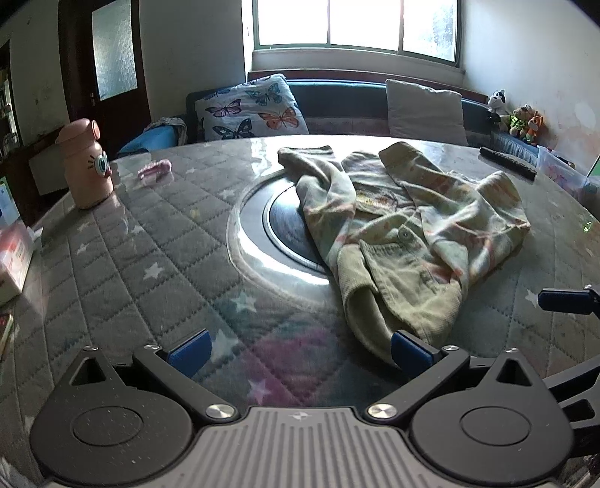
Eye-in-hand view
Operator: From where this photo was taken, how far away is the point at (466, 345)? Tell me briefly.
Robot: 181 mm.
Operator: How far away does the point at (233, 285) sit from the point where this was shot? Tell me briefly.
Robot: Close to 235 mm.
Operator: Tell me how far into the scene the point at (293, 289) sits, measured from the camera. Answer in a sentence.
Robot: The depth is 232 mm.
